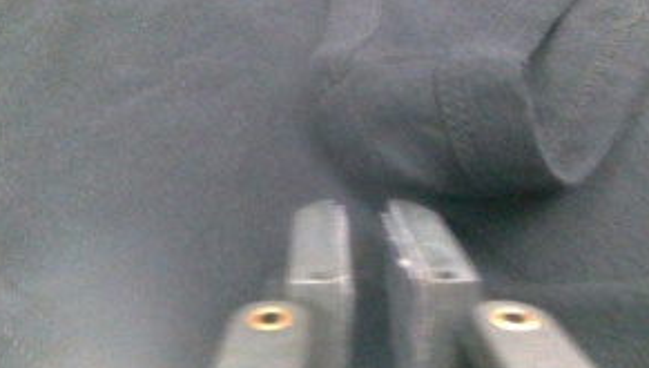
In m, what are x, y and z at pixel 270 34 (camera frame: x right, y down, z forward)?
(-0.019, -0.054, 0.177)

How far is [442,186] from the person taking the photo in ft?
0.40

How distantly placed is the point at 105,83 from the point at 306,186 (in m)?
0.09

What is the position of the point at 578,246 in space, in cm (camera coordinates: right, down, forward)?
(6.0, 1.5, 11.5)

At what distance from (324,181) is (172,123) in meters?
0.06

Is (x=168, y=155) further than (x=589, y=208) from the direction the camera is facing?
Yes

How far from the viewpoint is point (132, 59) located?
6.89 inches

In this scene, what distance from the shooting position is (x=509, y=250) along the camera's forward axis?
118 millimetres

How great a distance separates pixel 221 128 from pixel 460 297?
4.21 inches

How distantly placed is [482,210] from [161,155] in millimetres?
97

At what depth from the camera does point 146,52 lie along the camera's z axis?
0.18m

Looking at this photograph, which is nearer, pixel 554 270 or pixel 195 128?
pixel 554 270

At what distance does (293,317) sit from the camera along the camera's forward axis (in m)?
0.07

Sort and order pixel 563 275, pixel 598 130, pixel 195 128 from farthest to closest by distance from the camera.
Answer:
pixel 195 128 → pixel 598 130 → pixel 563 275

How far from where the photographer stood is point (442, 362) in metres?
0.07

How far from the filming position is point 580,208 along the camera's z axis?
0.398 ft

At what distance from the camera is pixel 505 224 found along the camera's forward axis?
0.400 ft
